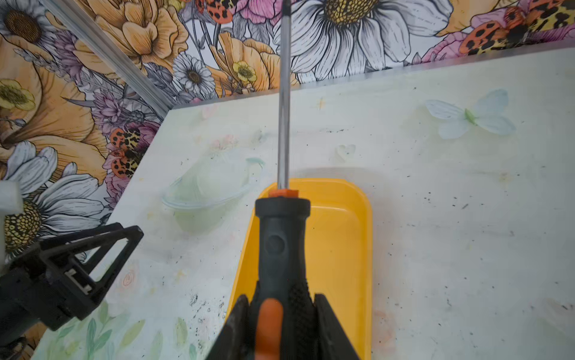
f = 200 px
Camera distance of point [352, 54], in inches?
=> Somewhere near 17.0 inches.
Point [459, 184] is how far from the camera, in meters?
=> 0.277 meters from the camera.
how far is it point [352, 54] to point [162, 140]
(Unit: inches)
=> Straight line: 21.3 inches.
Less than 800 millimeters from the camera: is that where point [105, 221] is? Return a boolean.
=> True
